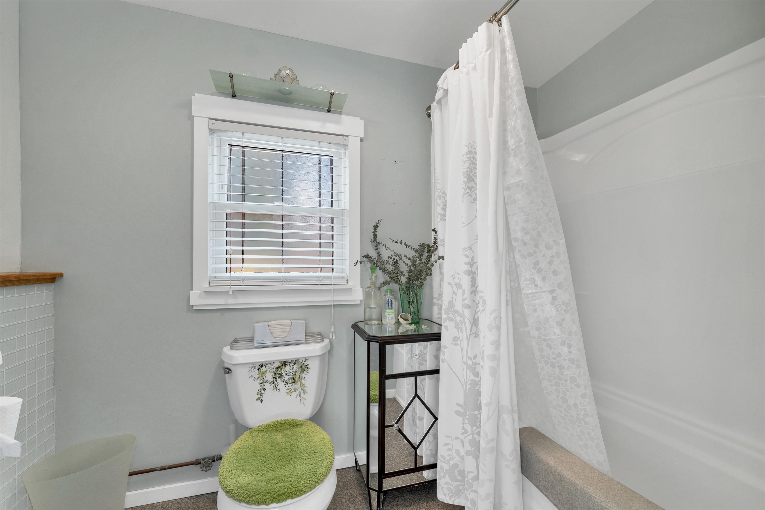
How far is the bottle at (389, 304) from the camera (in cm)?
169.3
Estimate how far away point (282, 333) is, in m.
1.50
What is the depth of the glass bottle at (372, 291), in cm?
170.4
